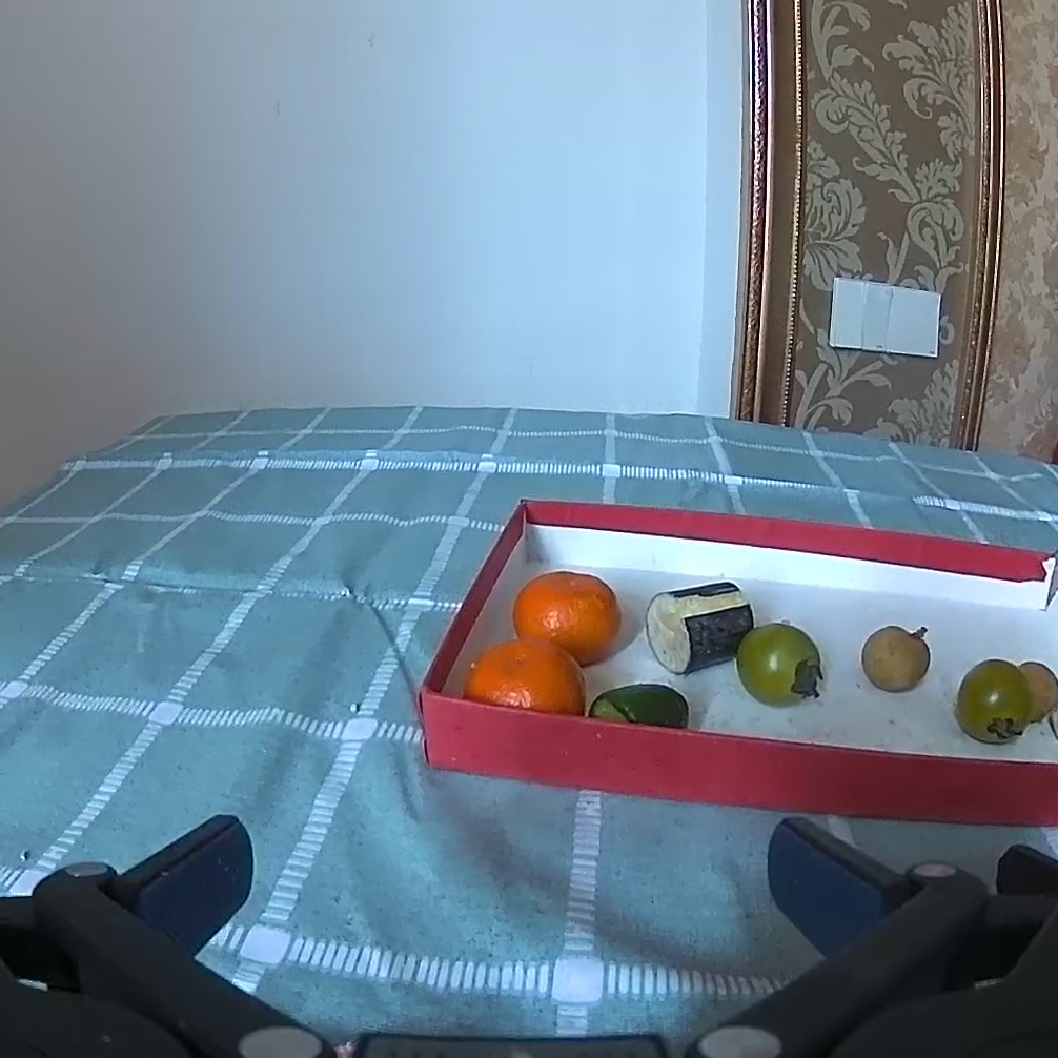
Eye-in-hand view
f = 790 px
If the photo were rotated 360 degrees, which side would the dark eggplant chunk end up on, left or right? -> right
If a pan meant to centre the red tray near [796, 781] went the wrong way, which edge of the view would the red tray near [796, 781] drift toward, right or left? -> right
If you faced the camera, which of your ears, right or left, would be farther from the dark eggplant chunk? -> right
